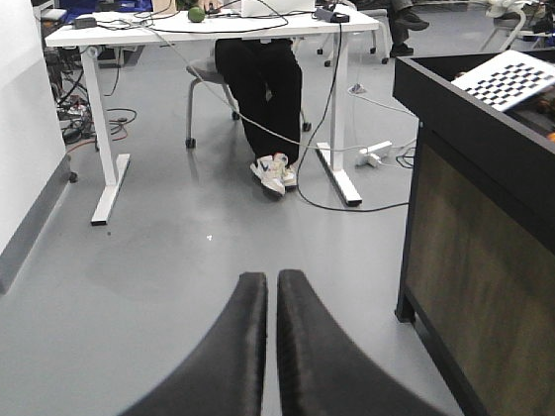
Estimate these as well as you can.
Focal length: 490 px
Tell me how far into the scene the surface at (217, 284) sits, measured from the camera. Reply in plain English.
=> In camera coordinates, the surface at (217, 284) has a depth of 1.66 m.
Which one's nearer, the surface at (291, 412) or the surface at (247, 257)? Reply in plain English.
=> Checking the surface at (291, 412) against the surface at (247, 257), the one with less depth is the surface at (291, 412).
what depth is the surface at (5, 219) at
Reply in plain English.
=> Measured from the camera, the surface at (5, 219) is 1.70 m away.
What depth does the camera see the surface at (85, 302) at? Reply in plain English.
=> From the lens, the surface at (85, 302) is about 1.60 m away.
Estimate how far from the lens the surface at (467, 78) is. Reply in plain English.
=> Relative to the camera, the surface at (467, 78) sits at a depth of 1.11 m.
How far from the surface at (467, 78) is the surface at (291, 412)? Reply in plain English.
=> The straight-line distance between the surface at (291, 412) and the surface at (467, 78) is 1.15 m.
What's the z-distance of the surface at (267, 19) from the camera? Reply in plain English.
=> Judging by eye, the surface at (267, 19) is 1.94 m from the camera.
